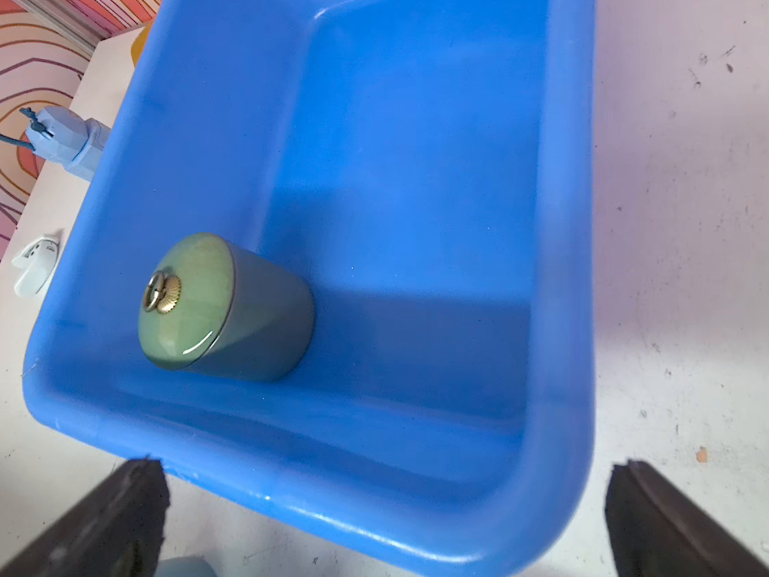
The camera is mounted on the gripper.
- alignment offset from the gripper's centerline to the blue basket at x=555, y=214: 52mm to the right / 22mm up
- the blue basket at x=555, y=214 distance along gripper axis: 77mm
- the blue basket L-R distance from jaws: 52mm to the right
